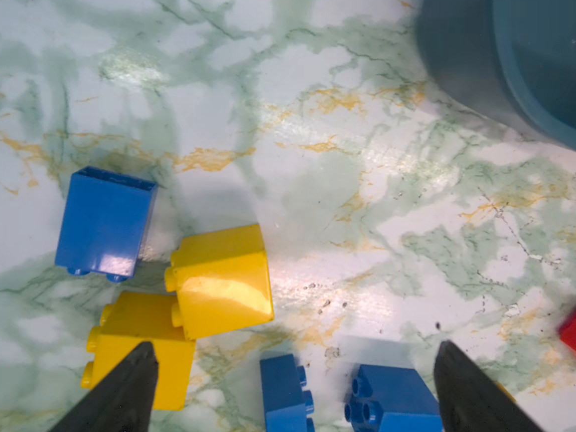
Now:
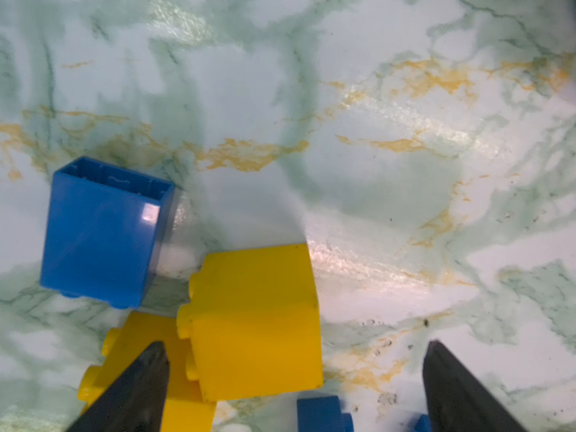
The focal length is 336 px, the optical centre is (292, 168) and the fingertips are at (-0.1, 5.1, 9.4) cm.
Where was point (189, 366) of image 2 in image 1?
[175, 314]
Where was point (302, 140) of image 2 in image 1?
[250, 146]
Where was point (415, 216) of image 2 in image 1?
[336, 198]
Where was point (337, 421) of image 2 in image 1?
[293, 374]
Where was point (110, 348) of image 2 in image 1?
[107, 318]
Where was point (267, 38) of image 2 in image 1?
[222, 77]
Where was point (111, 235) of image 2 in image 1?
[112, 221]
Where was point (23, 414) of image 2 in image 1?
[22, 400]
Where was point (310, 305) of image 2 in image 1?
[264, 269]
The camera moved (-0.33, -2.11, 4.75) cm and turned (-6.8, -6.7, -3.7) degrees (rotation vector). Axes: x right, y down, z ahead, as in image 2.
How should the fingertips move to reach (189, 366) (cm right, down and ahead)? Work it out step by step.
In image 1: (175, 314)
Lens distortion: small
Without the rotation = (175, 314) rotated by (6.8, 6.7, 3.7) degrees = (214, 259)
Parallax in y = 259 - 366 = -107 px
Pixels from centre = 259 - 168 = 91 px
Depth = (focal length · move down - pixels from centre · move ahead) / parallax = (336 · (-2.11) - 91 · 4.75) / (-107) = (-708.96 - 432.25) / (-107) = -1141.21 / (-107) = 10.7 cm
Right of the camera ≈ -3.3 cm
Down from the camera ≈ 5.9 cm
From the fingertips = (right, down, depth) - fingertips = (-3.3, 5.9, 10.7) - (-0.1, 5.1, 9.4) = (-3.2, 0.8, 1.3) cm
Between the fingers? maybe
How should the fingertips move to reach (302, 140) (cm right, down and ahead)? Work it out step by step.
In image 1: (250, 146)
Lens distortion: small
Without the rotation = (250, 146) rotated by (6.8, 6.7, 3.7) degrees = (292, 104)
Parallax in y = 104 - 140 = -36 px
Pixels from centre = 104 - 168 = -64 px
Depth = (focal length · move down - pixels from centre · move ahead) / parallax = (336 · (-2.11) - (-64) · 4.75) / (-36) = (-708.96 - (-304)) / (-36) = -404.96 / (-36) = 11.2 cm
Right of the camera = (x - centre x) · depth / focal length = (302 - 292) · 11.2 / 336 = 0.3 cm
Down from the camera = (y - centre y) · depth / focal length = (140 - 168) · 11.2 / 336 = -0.9 cm
From the fingertips = (right, down, depth) - fingertips = (0.3, -0.9, 11.2) - (-0.1, 5.1, 9.4) = (0.4, -6.0, 1.8) cm
Between the fingers? no
